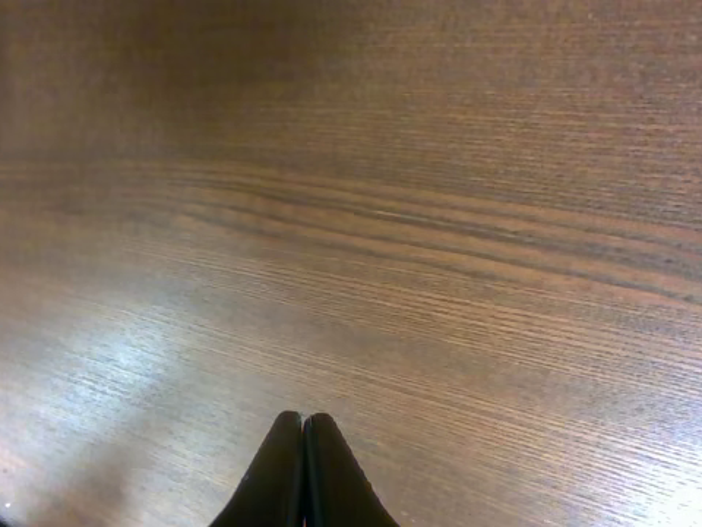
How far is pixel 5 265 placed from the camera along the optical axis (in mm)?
359

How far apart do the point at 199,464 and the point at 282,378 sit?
9.8cm

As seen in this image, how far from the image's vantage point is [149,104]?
0.29 meters

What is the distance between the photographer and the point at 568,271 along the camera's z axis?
22.1 centimetres

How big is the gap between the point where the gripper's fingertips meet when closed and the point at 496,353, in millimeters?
163

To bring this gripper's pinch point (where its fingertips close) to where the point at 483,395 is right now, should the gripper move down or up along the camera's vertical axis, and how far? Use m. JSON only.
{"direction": "down", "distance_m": 0.031}

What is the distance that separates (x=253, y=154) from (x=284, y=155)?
0.02 meters

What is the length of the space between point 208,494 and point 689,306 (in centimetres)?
29.3

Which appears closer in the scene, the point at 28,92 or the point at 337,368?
the point at 337,368

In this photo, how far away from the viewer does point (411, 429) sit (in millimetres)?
256

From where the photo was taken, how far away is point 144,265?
12.09 inches

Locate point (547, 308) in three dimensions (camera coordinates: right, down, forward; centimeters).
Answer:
(8.9, 2.0, 22.6)

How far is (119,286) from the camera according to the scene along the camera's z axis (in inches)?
12.51

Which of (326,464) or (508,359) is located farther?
(508,359)

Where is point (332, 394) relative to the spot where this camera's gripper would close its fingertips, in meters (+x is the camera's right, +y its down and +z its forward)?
(-0.001, 0.040, 0.176)

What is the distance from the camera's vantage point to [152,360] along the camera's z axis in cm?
31.6

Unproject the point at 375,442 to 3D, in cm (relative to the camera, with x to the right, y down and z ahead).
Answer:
(1.3, 9.9, 26.5)

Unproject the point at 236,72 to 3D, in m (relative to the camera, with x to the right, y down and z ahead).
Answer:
(-0.066, -0.109, 0.264)

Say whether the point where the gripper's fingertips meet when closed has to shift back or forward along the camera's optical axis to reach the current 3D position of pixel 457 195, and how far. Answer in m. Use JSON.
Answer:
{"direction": "forward", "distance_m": 0.139}

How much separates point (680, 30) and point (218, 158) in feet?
0.73

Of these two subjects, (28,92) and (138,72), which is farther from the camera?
(28,92)

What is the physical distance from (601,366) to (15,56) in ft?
1.39

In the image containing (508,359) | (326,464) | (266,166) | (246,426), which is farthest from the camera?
(246,426)

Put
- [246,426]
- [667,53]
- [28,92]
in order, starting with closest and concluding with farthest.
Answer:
1. [667,53]
2. [246,426]
3. [28,92]

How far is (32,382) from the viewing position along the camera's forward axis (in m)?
0.37

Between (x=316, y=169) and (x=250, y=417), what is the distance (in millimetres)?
158

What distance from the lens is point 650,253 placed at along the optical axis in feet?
0.69
